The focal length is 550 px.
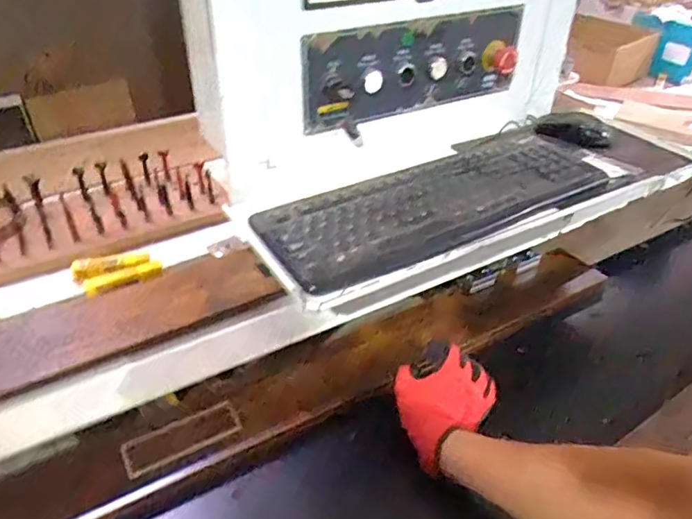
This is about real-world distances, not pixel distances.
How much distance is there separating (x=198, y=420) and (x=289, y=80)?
42.0cm

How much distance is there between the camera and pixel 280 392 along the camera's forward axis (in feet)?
2.232

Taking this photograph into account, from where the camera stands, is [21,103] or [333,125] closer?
[333,125]

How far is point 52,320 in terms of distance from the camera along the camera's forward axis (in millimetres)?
618

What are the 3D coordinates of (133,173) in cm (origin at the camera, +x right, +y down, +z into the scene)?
(-34.7, -14.2, 89.4)

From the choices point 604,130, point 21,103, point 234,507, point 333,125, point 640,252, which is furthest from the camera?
point 21,103

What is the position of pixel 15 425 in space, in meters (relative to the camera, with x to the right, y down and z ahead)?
(-0.321, 0.161, 0.529)

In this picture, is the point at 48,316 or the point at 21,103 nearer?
the point at 48,316

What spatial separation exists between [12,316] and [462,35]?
67.8 centimetres

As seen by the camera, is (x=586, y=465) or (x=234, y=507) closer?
(x=586, y=465)

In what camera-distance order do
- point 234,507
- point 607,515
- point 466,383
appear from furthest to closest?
1. point 466,383
2. point 234,507
3. point 607,515

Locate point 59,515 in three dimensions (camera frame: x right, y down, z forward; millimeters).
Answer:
(-320, 285, 610)

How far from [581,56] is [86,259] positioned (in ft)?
3.475

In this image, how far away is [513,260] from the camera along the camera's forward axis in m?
0.845

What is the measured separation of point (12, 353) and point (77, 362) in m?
0.090

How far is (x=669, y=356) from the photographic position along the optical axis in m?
0.828

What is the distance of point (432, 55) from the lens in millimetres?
757

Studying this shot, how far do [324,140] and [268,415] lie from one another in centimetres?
36.2

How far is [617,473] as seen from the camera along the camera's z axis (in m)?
0.408

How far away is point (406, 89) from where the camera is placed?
0.776m

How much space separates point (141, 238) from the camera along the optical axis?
73.6 centimetres

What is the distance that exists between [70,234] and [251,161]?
280mm

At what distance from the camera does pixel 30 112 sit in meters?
2.087
